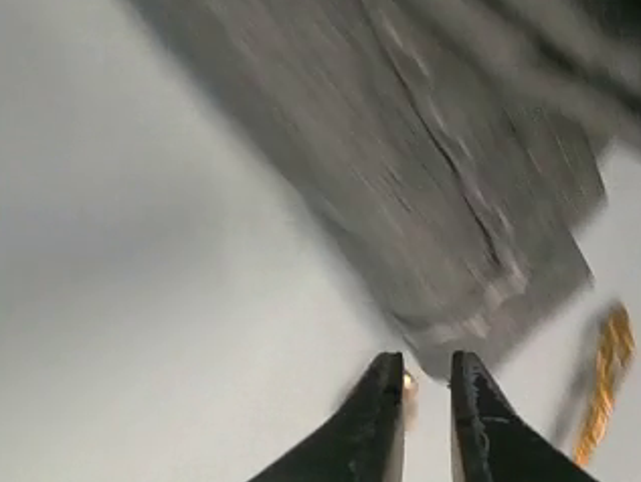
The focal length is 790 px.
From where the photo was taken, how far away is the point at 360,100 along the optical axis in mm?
170

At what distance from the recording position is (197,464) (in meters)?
0.18

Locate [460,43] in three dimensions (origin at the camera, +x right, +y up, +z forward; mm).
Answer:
(31, 45, 176)

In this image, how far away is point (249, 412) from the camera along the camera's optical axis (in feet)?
0.60

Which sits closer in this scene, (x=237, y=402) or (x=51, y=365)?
(x=51, y=365)

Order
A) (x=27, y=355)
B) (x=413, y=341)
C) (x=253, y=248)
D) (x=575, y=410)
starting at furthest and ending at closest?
(x=575, y=410) > (x=413, y=341) > (x=253, y=248) > (x=27, y=355)

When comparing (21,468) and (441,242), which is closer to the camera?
(21,468)

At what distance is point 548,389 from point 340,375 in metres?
0.10

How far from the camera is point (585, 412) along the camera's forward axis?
283mm

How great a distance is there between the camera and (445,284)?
19.2 centimetres

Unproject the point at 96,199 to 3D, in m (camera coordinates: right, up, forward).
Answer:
(-0.040, 0.007, 0.149)

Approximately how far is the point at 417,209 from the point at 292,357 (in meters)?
0.05

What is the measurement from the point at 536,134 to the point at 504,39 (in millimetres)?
40

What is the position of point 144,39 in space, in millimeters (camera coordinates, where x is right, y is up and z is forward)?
(-31, 36, 146)

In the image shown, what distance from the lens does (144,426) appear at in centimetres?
16.8

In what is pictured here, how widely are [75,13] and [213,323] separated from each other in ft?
0.22

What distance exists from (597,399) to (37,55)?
22.3 cm

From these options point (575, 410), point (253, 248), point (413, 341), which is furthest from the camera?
point (575, 410)

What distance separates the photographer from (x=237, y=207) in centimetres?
16.7

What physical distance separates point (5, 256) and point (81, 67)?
3.5 centimetres

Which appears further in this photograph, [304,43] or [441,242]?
[441,242]

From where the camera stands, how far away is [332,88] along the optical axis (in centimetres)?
16.6

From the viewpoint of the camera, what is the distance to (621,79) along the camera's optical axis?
0.18 meters
